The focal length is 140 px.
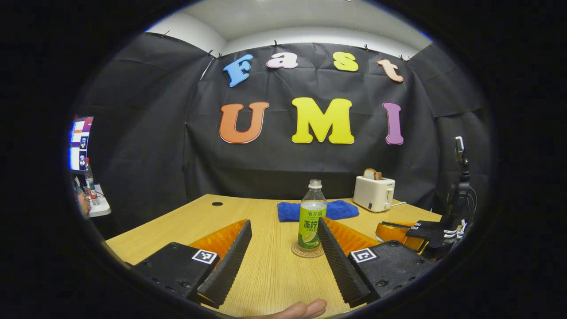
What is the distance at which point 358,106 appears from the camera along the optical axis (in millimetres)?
660

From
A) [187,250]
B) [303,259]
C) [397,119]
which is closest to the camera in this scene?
[187,250]

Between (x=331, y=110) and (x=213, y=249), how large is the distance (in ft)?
2.526

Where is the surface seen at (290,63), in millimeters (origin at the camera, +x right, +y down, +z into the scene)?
(50, -730, 712)

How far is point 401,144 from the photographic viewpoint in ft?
2.031

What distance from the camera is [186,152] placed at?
70.2cm

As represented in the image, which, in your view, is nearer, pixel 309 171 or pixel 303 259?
pixel 303 259

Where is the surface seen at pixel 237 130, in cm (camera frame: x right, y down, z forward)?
(-24.8, -18.8, 72.1)

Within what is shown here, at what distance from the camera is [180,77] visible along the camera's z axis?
1.903ft

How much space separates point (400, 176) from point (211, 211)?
3.267ft

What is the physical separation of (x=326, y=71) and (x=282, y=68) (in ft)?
0.913

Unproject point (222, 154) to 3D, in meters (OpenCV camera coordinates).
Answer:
(-0.331, -0.040, 0.715)

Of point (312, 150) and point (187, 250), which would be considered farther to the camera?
point (312, 150)

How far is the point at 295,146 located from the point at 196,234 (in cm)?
59.6

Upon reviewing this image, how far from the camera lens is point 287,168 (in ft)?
2.245

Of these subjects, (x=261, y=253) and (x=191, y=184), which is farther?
(x=191, y=184)

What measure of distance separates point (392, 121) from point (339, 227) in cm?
86.1

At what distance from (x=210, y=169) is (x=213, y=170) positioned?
2.4 centimetres

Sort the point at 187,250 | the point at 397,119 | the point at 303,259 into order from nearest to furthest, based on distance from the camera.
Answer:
the point at 187,250 < the point at 303,259 < the point at 397,119

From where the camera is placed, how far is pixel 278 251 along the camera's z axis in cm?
28.1

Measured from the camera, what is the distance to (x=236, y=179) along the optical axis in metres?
0.717

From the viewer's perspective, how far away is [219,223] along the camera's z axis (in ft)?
1.319

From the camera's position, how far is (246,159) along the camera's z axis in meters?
0.705
